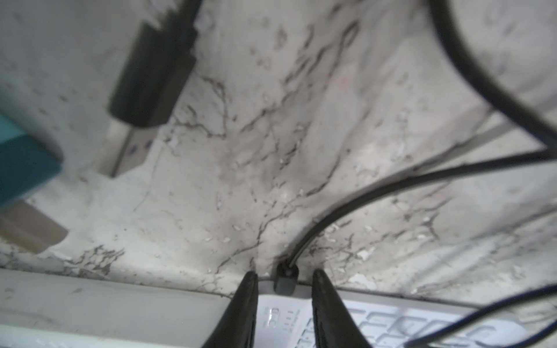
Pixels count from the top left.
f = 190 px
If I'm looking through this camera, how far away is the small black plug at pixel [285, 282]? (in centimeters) 9.1
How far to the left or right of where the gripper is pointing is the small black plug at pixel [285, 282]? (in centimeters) right 0.2
